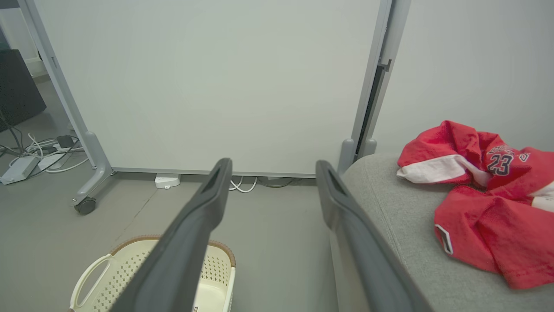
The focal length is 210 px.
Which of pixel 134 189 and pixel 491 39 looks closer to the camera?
pixel 491 39

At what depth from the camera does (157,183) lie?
2.791 ft

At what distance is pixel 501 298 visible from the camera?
0.650 feet

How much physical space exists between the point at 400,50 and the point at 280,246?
0.66 metres

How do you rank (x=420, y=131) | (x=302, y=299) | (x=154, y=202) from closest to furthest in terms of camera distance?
(x=302, y=299) < (x=420, y=131) < (x=154, y=202)

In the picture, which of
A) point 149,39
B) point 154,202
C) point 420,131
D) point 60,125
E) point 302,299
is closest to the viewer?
point 302,299

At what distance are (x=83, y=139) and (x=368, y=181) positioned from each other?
0.97 m

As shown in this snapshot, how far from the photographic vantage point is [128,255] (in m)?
0.48

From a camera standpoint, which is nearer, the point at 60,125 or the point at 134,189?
the point at 134,189

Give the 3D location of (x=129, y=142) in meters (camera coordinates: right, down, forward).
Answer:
(-0.543, -0.045, 0.776)

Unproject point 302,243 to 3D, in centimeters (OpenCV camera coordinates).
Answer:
(8.4, 27.9, 65.9)

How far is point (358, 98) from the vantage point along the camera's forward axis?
2.146ft

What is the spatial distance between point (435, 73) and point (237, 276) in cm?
80.3

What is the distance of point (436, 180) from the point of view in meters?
0.32

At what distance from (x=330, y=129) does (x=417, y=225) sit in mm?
464

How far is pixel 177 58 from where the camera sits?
2.003 ft

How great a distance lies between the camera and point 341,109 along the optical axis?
67.7 centimetres

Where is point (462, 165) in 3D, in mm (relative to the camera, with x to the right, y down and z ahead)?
(284, 17, 311)

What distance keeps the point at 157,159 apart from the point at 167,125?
16.5 centimetres

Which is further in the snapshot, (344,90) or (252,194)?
(252,194)

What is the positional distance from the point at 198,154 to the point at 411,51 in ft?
2.49

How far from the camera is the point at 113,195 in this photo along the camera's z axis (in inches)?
32.32

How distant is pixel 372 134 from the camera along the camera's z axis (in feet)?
2.38
